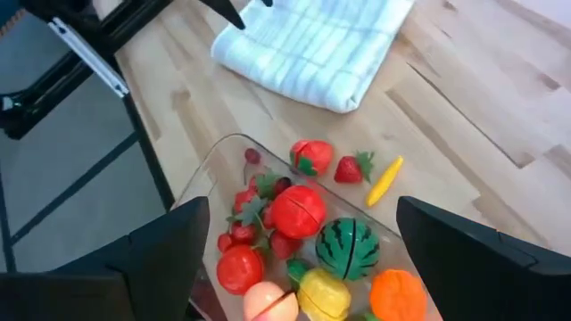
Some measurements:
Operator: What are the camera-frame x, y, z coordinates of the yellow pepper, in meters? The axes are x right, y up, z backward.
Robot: (0.112, -0.023, -0.323)
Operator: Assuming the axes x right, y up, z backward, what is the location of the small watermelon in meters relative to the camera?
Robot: (0.059, -0.081, -0.265)
